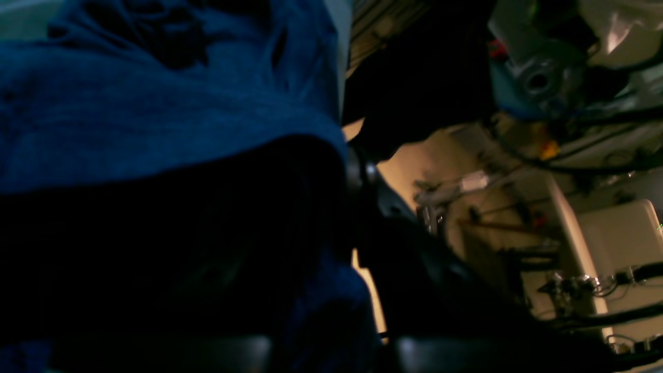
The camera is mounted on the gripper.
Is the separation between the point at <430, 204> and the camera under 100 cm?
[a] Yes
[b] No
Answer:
[b]
